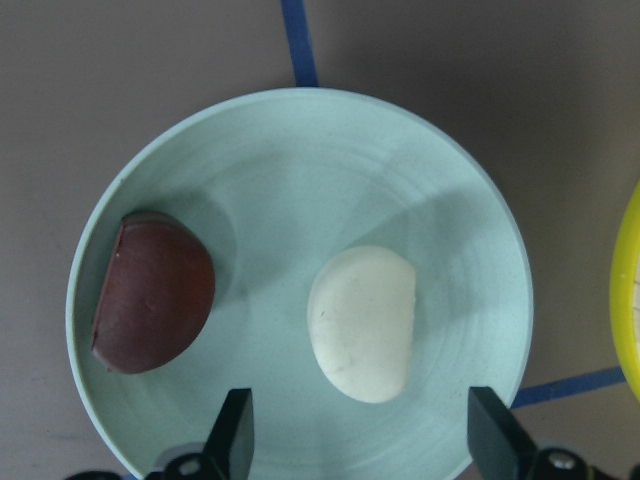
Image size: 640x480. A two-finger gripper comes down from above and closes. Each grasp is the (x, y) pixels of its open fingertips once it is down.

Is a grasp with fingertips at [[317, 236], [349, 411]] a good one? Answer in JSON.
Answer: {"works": true}

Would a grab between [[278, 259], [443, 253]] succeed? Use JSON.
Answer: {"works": false, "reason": "slips"}

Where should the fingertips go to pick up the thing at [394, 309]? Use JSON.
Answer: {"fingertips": [[283, 308], [429, 319]]}

